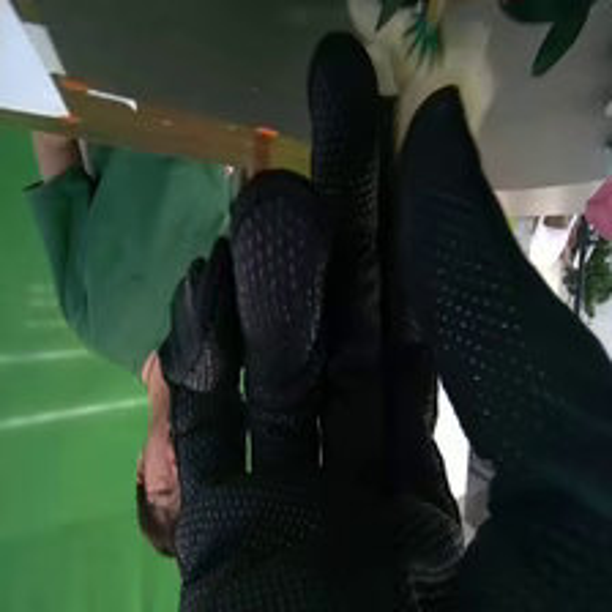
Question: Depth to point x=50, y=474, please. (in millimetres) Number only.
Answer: 921

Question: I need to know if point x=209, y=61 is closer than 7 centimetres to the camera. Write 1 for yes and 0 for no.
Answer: 0

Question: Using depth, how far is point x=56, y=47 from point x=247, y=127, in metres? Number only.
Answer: 0.098

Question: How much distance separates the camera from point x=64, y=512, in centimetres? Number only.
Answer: 94.8

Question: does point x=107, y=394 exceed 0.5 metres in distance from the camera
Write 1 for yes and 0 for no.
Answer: 1

